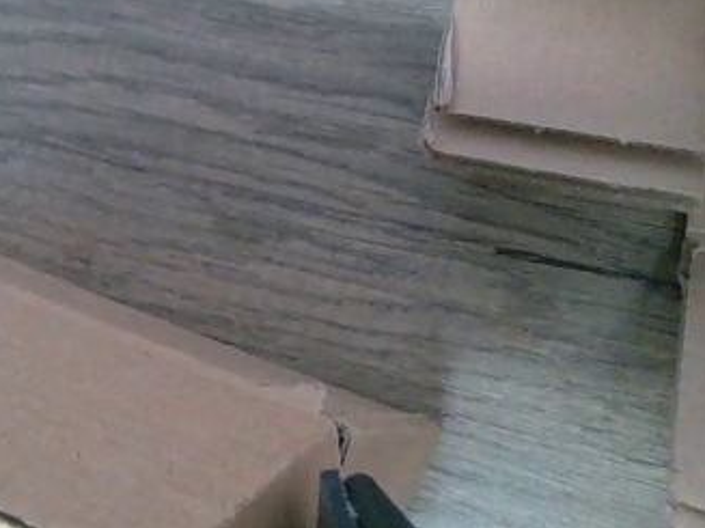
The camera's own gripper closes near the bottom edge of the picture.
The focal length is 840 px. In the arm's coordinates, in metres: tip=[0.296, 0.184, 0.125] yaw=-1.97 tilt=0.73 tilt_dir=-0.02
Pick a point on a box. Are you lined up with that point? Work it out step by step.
Box: at (160, 455)
Where the gripper would land if it went straight down: (244, 523)
Gap right in the image ≈ -0.010 m
Gap up in the image ≈ 0.008 m
Image right, in the arm's axes = (cos(yaw), sin(yaw)) = (cos(-1.97), sin(-1.97)) = (-0.389, -0.921)
Image up, in the arm's axes = (-sin(yaw), cos(yaw)) = (0.921, -0.389)
Move = gap right · image right + gap up · image up = -0.010 · (-0.389, -0.921) + 0.008 · (0.921, -0.389) = (0.011, 0.006) m
Target = tip + move = (0.296, 0.184) + (0.011, 0.006) = (0.307, 0.190) m
Distance to move = √(0.011² + 0.006²) = 0.013 m
Lined up (within 0.02 m)? 0.013 < 0.02, so yes
